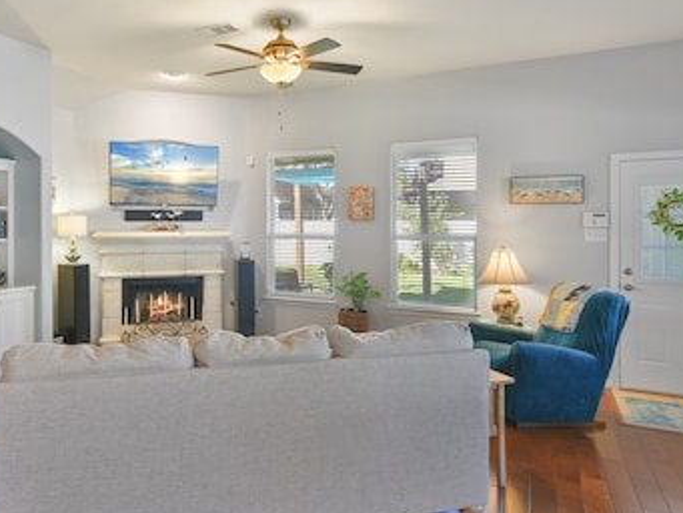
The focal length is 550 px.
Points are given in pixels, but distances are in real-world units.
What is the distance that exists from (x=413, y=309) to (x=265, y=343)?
358 centimetres

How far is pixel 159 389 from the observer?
2.12 metres

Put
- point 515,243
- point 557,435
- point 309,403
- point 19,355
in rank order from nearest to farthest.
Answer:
point 19,355, point 309,403, point 557,435, point 515,243

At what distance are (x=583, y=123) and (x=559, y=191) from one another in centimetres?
62

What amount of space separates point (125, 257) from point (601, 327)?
444 cm

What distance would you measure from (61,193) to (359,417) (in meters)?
4.53

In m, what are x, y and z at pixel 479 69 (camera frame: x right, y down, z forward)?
(1.29, -1.81, 5.36)

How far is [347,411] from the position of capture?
2446 millimetres

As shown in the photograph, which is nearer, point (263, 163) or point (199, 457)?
point (199, 457)

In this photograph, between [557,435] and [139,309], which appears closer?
[557,435]

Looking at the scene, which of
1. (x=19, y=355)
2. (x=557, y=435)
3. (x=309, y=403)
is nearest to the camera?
(x=19, y=355)

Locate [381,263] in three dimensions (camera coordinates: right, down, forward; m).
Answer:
(0.38, 0.06, 5.92)

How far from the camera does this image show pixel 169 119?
5.92 m

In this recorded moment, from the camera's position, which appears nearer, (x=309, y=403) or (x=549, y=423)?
(x=309, y=403)

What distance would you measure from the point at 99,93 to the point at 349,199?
2.94 m

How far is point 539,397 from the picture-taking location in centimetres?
403

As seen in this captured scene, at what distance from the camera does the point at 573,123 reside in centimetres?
511

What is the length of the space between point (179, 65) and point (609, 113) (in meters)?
3.81

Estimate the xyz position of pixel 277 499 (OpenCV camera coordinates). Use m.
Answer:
(-0.29, 1.01, 2.37)

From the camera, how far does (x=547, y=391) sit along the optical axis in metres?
4.03

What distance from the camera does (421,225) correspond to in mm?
5802

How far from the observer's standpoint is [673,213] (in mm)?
4883

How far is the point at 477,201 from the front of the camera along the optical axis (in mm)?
5476
